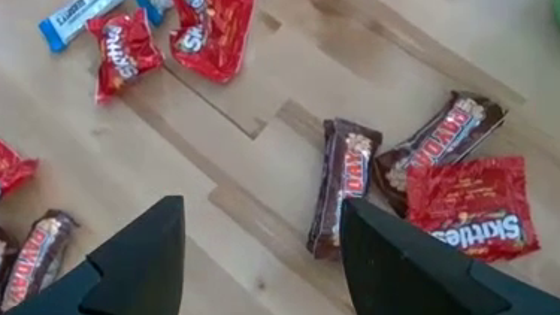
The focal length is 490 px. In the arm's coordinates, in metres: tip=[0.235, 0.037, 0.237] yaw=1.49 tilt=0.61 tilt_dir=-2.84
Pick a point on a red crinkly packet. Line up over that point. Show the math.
Red crinkly packet: pixel (468, 205)
Going straight down, the gripper lands at: (334, 235)
Gap right in the picture ≈ 0.089 m
Gap up in the picture ≈ 0.018 m
Picture right, in the arm's axes = (cos(yaw), sin(yaw)) = (cos(1.49), sin(1.49)) = (0.081, 0.997)
Picture up, in the arm's axes = (-sin(yaw), cos(yaw)) = (-0.997, 0.081)
Move = gap right × picture right + gap up × picture up = 0.089 × (0.081, 0.997) + 0.018 × (-0.997, 0.081) = (-0.011, 0.090) m
Target = tip + move = (0.235, 0.037) + (-0.011, 0.090) = (0.224, 0.127) m
Distance to move = √((-0.011)² + 0.090²) = 0.091 m
Lined up before moving (within 0.02 m)? 0.091 ≥ 0.02, so no
